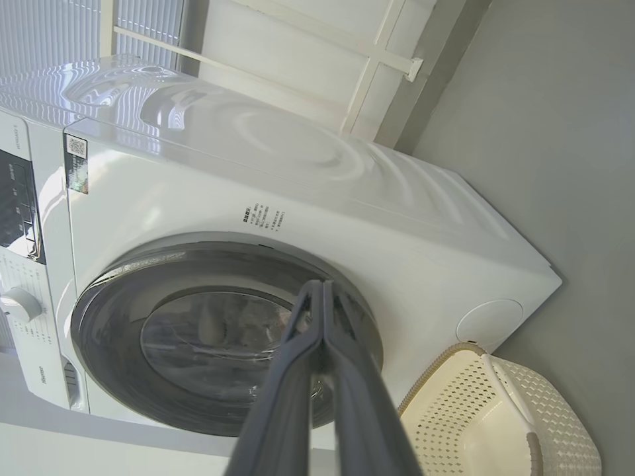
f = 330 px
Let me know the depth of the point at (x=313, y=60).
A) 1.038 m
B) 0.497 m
A) 1.038 m
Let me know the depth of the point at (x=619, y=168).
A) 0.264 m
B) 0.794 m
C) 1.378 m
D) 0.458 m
D) 0.458 m
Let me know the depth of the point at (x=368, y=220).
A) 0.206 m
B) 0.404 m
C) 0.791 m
B) 0.404 m
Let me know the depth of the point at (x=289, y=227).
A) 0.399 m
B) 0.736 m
A) 0.399 m
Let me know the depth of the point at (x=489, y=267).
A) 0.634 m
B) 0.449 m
B) 0.449 m
